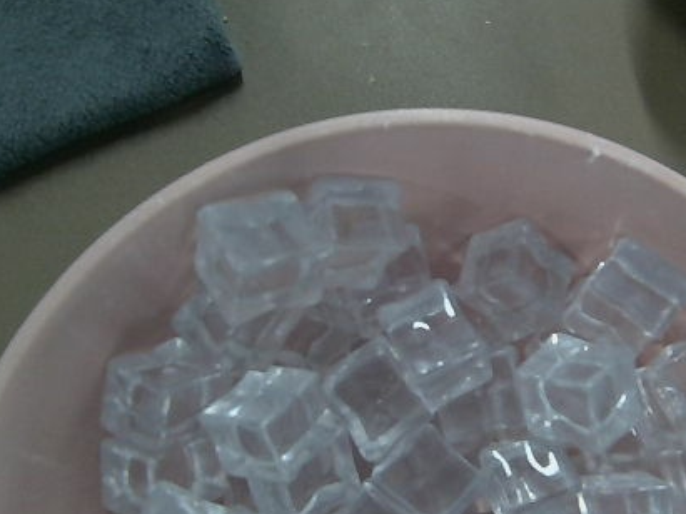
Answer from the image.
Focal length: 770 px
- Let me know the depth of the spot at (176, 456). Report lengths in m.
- Somewhere near 0.192 m.
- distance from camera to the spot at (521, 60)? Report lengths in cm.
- 27.4 cm or so.
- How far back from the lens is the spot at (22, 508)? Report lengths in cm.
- That's 17.1 cm.
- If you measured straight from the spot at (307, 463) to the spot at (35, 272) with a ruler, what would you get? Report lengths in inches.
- 5.0 in
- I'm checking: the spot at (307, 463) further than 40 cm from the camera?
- no
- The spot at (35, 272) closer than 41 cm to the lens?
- yes
